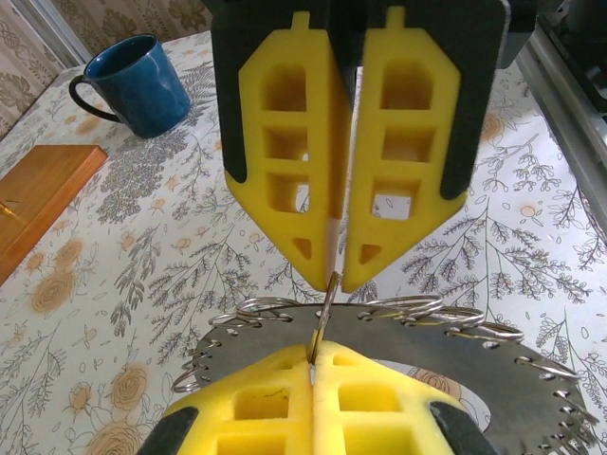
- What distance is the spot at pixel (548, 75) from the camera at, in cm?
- Around 32.7 centimetres.
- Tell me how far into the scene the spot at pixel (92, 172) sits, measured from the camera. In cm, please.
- It's 42.9 centimetres away.
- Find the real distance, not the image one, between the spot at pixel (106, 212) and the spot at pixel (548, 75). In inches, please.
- Estimated: 17.4 inches.
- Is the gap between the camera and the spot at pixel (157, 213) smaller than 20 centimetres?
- No.
